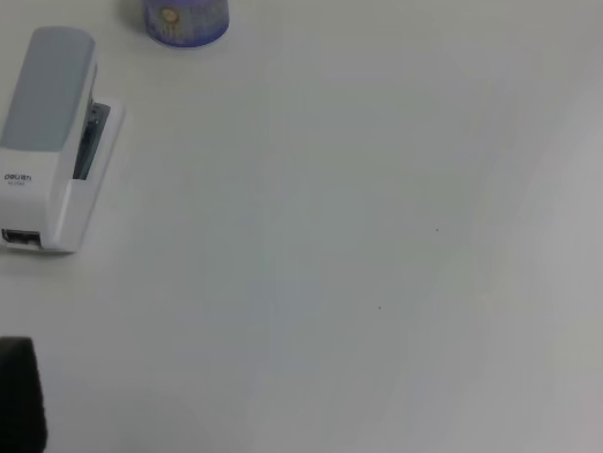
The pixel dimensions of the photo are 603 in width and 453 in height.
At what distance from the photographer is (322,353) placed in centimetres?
39.8

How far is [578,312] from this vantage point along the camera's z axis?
0.42m

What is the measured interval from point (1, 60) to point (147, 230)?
19.6 cm

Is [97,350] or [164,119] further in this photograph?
[164,119]

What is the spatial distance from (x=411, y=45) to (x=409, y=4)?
0.170 ft

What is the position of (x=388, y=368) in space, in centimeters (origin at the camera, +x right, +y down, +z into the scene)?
(4.9, 8.0, 39.4)

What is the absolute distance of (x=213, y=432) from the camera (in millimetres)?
370

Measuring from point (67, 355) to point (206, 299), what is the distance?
0.08 meters

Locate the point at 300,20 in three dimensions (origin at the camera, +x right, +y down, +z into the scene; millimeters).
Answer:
(0, -168, 566)

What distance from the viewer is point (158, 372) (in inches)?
15.28

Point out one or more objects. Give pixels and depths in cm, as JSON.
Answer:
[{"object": "stapler", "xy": [53, 139], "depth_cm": 40.0}]

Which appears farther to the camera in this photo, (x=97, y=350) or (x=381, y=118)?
(x=381, y=118)

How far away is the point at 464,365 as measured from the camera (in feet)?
1.30

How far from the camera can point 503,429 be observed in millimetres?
375

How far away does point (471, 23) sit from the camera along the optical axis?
57.1 centimetres

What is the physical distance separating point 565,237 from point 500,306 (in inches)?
2.86

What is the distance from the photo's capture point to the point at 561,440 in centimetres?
37.2

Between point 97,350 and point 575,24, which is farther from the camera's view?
point 575,24
